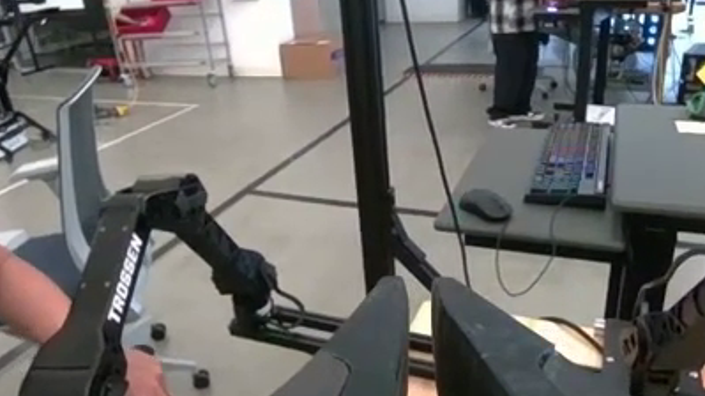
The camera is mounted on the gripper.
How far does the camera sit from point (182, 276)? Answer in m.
2.76 metres
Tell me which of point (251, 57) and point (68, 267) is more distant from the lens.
point (251, 57)
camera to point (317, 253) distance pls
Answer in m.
2.85 metres
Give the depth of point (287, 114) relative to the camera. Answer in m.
5.04 metres
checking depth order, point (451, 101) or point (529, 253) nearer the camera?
point (529, 253)
